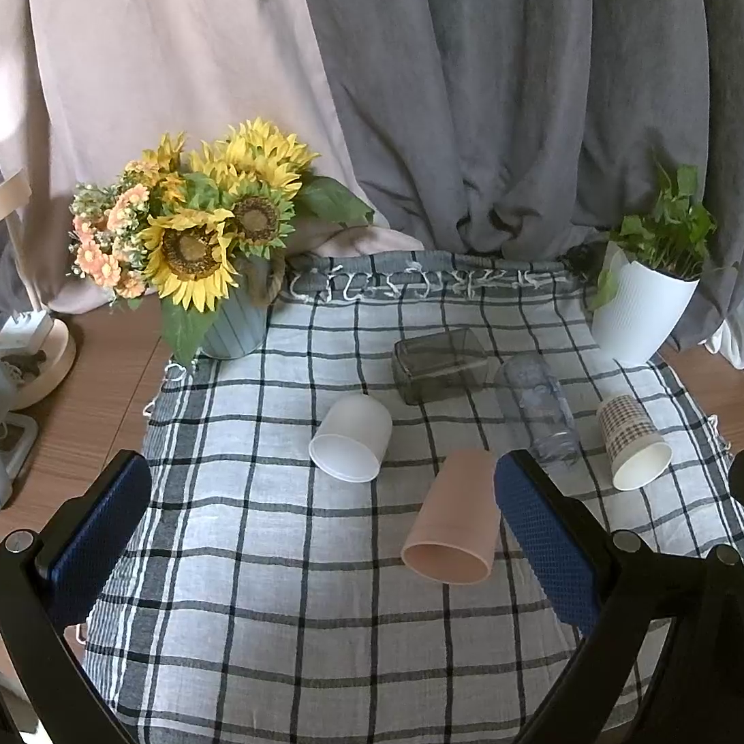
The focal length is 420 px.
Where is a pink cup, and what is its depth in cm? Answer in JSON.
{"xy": [465, 500], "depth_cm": 30.1}
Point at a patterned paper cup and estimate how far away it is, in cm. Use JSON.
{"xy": [639, 450], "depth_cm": 30.5}
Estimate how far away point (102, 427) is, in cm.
45.8
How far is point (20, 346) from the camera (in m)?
0.50
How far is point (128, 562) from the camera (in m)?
0.32
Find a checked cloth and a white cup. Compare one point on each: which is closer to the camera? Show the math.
Checked cloth: at (260, 616), depth ≈ 28.9 cm
White cup: at (351, 438), depth ≈ 35.2 cm
Comparison: 28.9 < 35.2
Answer: checked cloth
